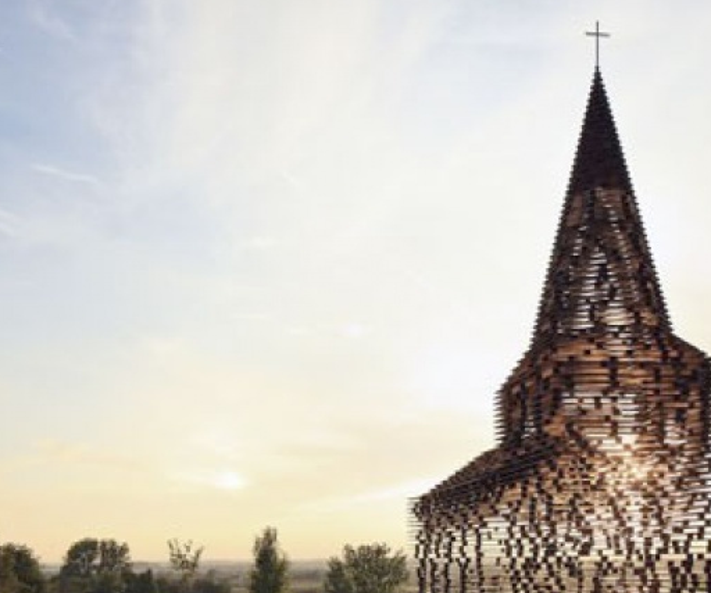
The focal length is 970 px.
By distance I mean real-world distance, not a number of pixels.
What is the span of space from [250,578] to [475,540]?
2366cm

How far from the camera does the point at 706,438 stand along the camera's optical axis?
64.1 ft

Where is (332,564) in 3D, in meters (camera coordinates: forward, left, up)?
(53.56, 1.27, -14.93)

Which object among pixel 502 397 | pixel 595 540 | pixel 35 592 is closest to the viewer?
pixel 595 540

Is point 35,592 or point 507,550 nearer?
point 507,550

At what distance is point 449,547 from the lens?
22.2 meters

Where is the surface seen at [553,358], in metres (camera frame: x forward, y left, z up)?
(20.06, -4.05, -1.29)

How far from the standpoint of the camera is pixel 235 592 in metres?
71.7

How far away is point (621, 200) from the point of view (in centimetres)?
2200

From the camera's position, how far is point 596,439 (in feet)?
63.0

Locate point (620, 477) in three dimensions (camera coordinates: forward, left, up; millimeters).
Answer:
(19079, -5162, -3531)

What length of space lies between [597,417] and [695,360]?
8.00ft

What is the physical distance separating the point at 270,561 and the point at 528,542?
82.8 ft

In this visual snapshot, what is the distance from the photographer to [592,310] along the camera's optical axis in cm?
2074

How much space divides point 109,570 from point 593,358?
65218 millimetres

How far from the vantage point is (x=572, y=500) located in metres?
18.6

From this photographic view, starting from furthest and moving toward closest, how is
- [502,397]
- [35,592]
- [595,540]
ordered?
[35,592]
[502,397]
[595,540]

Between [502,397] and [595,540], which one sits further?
[502,397]

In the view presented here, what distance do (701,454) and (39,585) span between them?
124 feet

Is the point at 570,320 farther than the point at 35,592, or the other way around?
the point at 35,592

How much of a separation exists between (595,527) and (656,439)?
226 cm

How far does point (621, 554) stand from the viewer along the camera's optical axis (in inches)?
733

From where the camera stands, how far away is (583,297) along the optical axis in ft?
68.7
